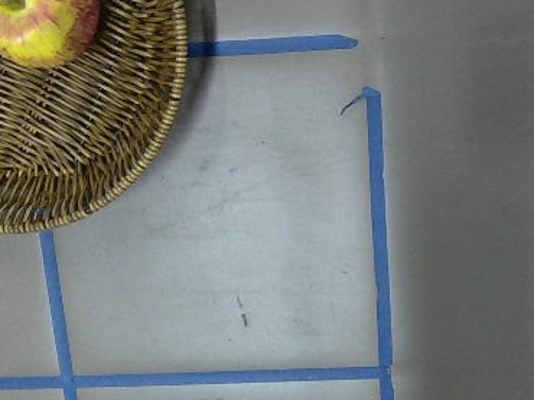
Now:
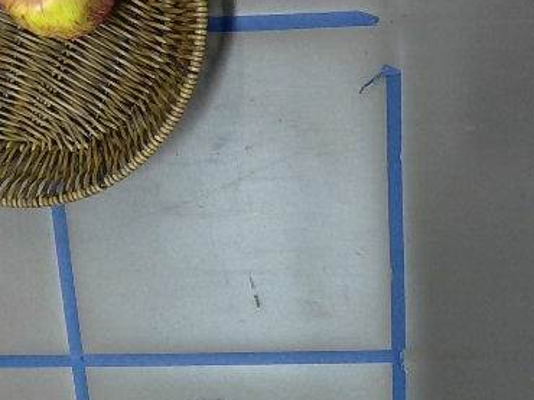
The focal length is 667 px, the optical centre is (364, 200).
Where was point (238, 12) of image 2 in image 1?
[219, 37]
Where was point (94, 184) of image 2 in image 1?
[79, 209]
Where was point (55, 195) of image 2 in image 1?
[41, 221]
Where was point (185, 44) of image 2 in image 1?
[166, 70]
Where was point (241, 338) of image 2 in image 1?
[230, 358]
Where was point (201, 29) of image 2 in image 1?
[181, 57]
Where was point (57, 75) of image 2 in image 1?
[41, 103]
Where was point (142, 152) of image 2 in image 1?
[126, 177]
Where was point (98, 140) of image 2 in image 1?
[84, 165]
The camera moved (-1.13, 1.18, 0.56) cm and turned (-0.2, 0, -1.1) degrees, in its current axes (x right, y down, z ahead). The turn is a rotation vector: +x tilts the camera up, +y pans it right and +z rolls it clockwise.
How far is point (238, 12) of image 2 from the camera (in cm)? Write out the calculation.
In image 1: (219, 37)
Lens distortion: small
Without the rotation = (219, 37) rotated by (0.2, 0, 1.1) degrees = (222, 32)
Shift in y = 32 - 12 = 20 px
Pixels from centre = 32 - 200 = -168 px
Depth = (focal length * move down - pixels from centre * move ahead) / shift = (667 * 1.18 - (-168) * 0.56) / 20 = (787.06 - (-94.08)) / 20 = 881.14 / 20 = 44.1 cm
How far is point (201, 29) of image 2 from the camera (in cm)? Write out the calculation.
In image 1: (181, 57)
Lens distortion: small
Without the rotation = (181, 57) rotated by (0.2, 0, 1.1) degrees = (184, 51)
Shift in y = 51 - 29 = 22 px
Pixels from centre = 51 - 200 = -149 px
Depth = (focal length * move down - pixels from centre * move ahead) / shift = (667 * 1.18 - (-149) * 0.56) / 22 = (787.06 - (-83.44)) / 22 = 870.5 / 22 = 39.6 cm
